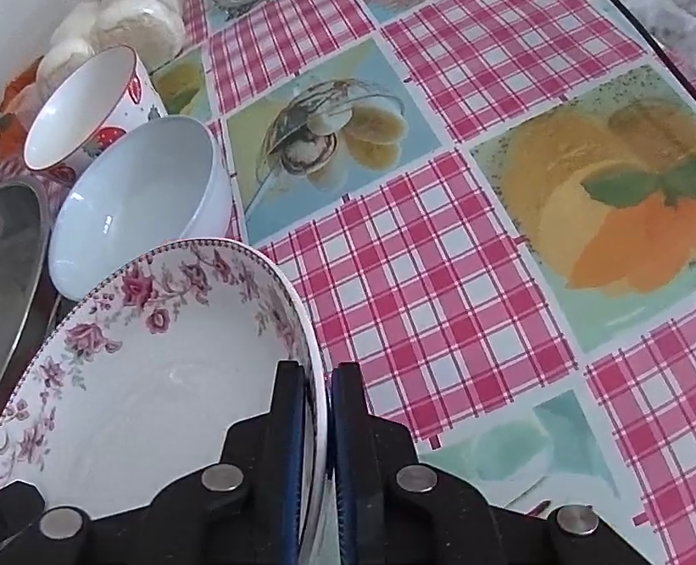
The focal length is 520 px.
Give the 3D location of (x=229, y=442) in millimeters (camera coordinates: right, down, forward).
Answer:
(-22, 31, 94)

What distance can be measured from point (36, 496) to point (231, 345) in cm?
10.9

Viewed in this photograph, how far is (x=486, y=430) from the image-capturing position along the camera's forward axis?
18.4 centimetres

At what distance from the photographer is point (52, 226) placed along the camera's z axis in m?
0.26

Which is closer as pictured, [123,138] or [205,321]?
[205,321]

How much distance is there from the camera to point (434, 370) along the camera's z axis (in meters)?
0.20

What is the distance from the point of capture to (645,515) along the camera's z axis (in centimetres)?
14.4

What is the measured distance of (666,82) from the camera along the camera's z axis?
21.3 cm

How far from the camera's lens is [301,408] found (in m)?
0.10

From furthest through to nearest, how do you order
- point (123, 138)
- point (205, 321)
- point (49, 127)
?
point (49, 127)
point (123, 138)
point (205, 321)

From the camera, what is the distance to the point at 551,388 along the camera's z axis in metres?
0.18

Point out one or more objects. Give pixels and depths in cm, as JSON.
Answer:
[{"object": "checked tablecloth", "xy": [513, 252], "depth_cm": 21.2}]

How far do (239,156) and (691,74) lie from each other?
0.873 feet

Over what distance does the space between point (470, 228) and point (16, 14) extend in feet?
2.03

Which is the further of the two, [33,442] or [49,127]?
[49,127]

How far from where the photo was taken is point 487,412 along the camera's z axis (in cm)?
18.7

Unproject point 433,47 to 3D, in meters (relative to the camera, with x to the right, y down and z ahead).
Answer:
(0.053, -0.139, 0.287)

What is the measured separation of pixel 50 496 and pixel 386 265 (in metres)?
0.18
